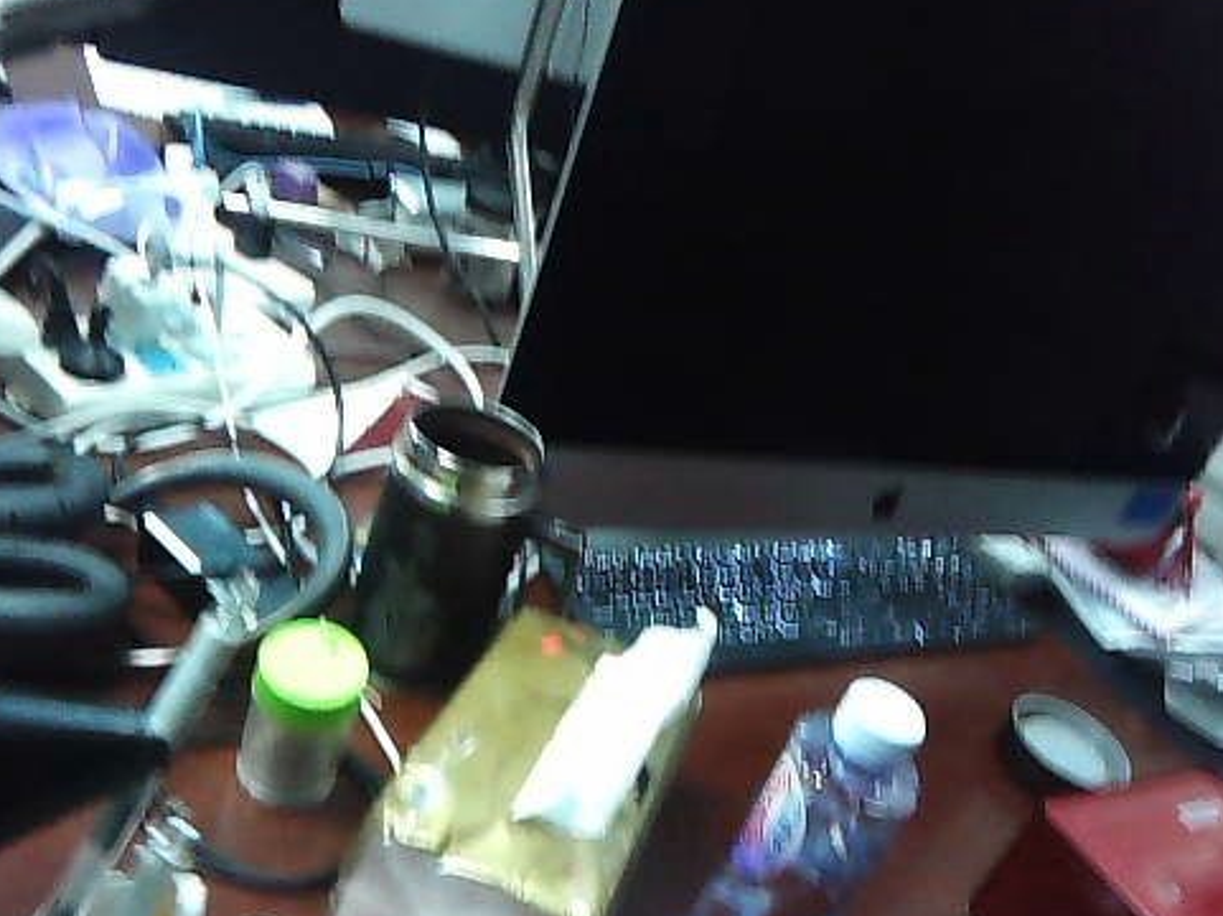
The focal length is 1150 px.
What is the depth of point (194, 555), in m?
0.660
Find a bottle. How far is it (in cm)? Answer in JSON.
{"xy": [799, 856], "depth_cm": 48.0}
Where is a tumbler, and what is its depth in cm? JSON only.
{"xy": [446, 540], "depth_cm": 60.2}
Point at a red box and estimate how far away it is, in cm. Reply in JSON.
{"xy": [1153, 907], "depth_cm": 55.2}
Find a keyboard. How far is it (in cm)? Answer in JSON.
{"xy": [799, 591], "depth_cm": 87.4}
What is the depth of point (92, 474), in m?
0.654
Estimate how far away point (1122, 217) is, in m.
0.739
